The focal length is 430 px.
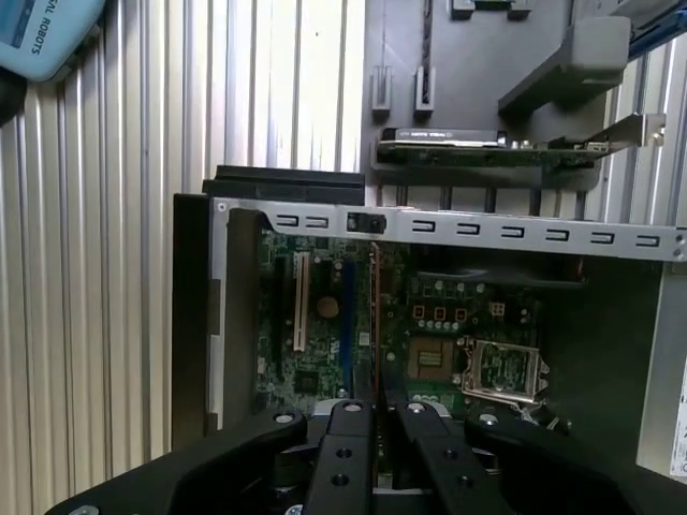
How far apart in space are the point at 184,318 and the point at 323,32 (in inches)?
11.00

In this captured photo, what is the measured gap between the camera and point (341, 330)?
1.251 feet

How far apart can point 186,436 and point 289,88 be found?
0.953ft

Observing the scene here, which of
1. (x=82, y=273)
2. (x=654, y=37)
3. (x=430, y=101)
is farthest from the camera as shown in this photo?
(x=82, y=273)

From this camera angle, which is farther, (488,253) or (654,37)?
(654,37)

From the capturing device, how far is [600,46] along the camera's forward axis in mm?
224

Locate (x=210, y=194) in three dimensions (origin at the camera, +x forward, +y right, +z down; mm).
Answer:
(224, -71, -36)

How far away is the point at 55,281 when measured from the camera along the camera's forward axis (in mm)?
408

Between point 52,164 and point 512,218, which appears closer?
point 512,218

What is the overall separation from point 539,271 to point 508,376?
18.1 cm

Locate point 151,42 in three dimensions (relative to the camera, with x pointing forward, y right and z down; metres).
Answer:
(0.377, -0.173, -0.198)

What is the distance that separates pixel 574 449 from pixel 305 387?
0.315 meters

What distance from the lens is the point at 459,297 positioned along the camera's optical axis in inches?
14.70

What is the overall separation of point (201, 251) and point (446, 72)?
26.3 centimetres

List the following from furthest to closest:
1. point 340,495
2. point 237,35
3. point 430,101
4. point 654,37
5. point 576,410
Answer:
point 237,35
point 430,101
point 576,410
point 654,37
point 340,495

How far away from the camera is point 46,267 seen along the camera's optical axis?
407 mm

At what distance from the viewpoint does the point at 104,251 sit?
40.2 cm

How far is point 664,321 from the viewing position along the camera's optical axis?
22.6cm

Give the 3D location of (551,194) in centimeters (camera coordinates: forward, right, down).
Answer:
(37.2, 18.3, -6.0)

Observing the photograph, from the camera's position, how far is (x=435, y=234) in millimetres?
212

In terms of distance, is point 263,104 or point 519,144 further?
point 263,104

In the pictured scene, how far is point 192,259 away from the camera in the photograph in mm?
223

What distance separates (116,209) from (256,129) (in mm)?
152
